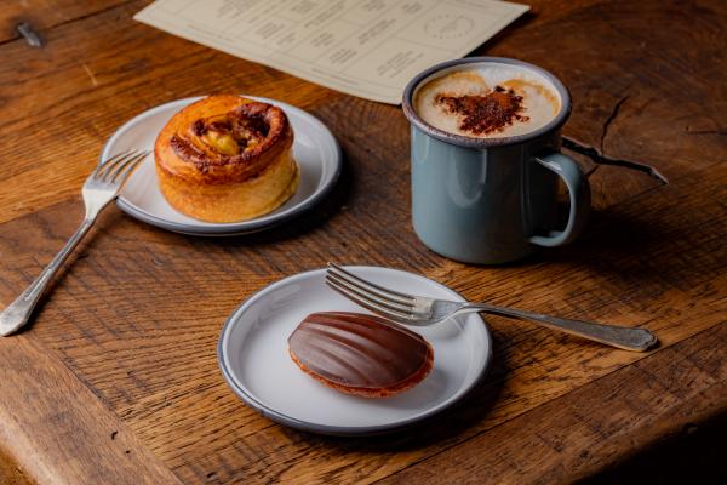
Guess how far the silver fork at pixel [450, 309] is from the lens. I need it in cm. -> Roughly 82.0 cm.
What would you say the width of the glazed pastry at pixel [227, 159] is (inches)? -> I'd estimate 3.1 in.
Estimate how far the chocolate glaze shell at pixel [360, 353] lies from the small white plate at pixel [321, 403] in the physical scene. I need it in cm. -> ~3.2 cm
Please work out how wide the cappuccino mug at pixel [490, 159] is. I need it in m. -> Just about 0.081 m.
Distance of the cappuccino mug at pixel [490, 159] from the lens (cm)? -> The camera is 82.2 cm from the cappuccino mug at pixel [490, 159].
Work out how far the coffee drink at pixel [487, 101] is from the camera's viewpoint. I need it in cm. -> Approximately 85.0 cm.
